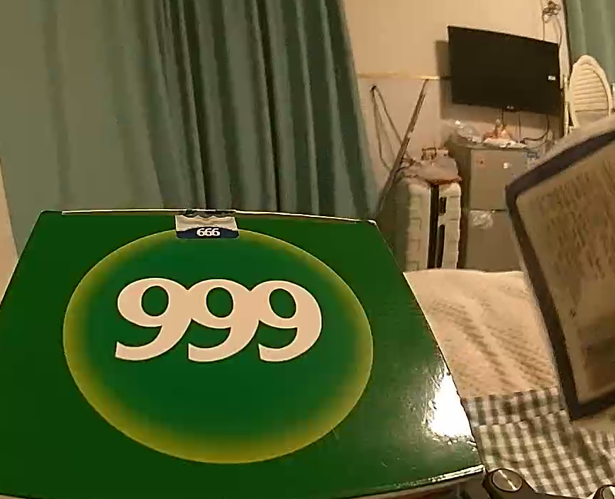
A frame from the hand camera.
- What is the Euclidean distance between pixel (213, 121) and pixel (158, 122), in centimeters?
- 53.7 cm.
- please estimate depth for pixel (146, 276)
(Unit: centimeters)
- 9.2 cm.
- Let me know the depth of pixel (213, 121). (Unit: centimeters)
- 227.0 cm.
